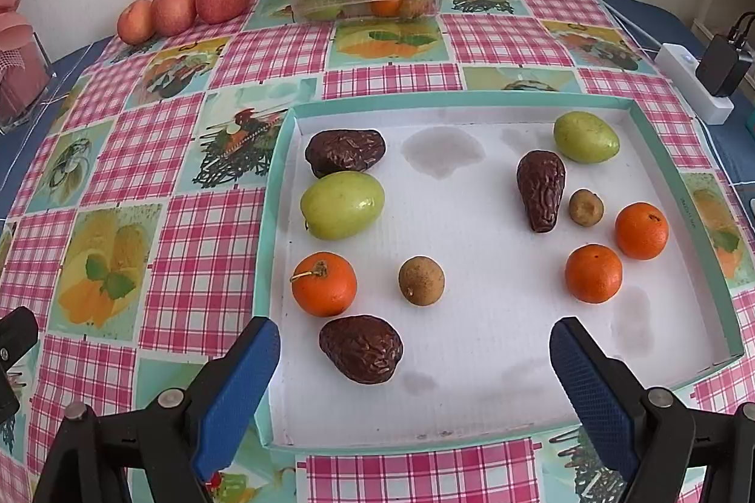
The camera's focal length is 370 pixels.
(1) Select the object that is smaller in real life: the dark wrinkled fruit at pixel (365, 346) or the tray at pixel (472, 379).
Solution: the dark wrinkled fruit
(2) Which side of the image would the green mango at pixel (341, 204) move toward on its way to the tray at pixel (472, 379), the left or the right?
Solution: right
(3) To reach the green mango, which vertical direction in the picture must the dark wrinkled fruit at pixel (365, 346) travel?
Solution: up
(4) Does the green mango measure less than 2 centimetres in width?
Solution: no
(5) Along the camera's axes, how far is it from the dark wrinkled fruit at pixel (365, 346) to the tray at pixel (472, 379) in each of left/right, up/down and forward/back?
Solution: 5.3 centimetres right; 2.5 centimetres down; 1.8 centimetres forward
